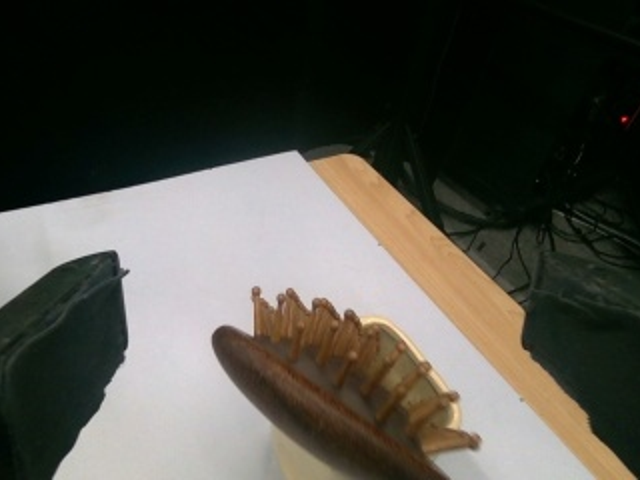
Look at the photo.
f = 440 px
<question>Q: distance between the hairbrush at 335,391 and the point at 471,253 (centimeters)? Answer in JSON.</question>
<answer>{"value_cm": 146}</answer>
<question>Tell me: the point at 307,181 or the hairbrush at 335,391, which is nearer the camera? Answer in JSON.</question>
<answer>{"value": "hairbrush at 335,391"}</answer>
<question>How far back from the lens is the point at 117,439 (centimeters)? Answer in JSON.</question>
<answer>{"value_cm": 30}</answer>
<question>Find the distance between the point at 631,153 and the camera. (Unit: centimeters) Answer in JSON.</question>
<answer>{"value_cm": 167}</answer>
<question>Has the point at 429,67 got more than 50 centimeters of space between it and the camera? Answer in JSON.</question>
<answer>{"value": true}</answer>
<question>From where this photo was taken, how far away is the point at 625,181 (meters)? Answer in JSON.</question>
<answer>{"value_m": 1.70}</answer>
